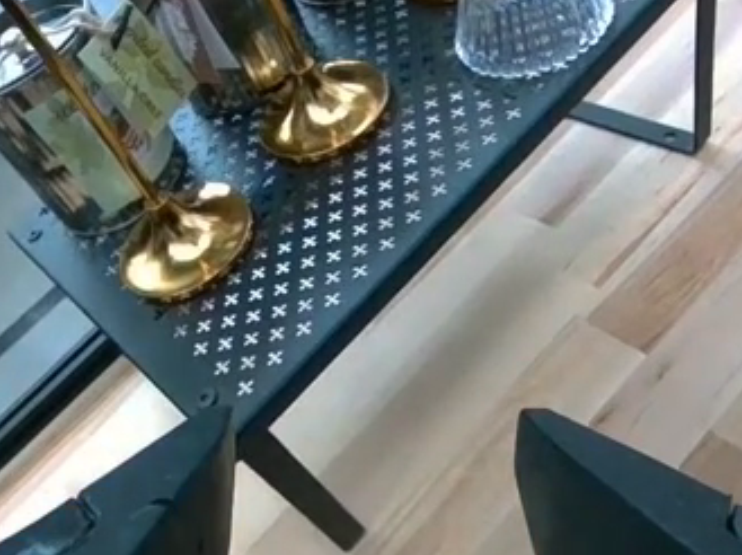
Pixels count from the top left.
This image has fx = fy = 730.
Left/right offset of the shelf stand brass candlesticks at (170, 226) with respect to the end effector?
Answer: left: 7.1 centimeters
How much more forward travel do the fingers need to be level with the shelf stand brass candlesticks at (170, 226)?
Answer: 22.5 centimeters
